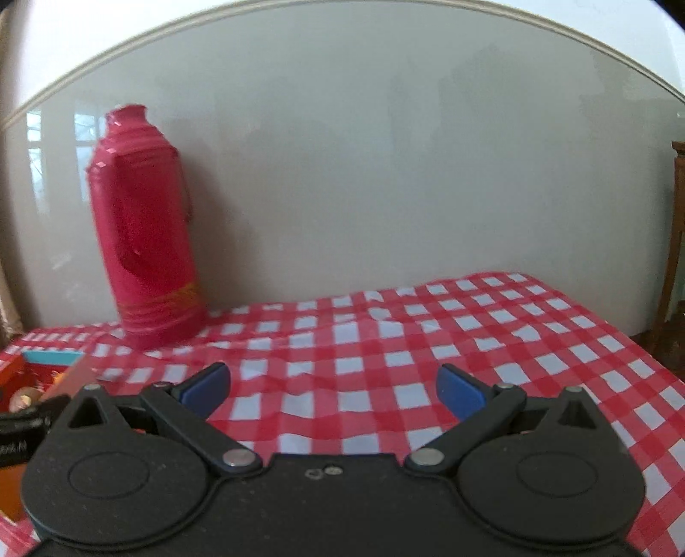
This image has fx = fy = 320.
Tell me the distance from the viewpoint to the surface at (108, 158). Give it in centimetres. Roughly 28.6cm.
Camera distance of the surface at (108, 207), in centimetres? I'd estimate 32.8cm.
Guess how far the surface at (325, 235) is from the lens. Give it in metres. I'd estimate 0.525m.
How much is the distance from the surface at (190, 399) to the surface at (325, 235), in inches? They're about 17.7in apart.
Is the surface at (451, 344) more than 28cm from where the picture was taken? Yes.
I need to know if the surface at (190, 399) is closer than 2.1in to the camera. No.
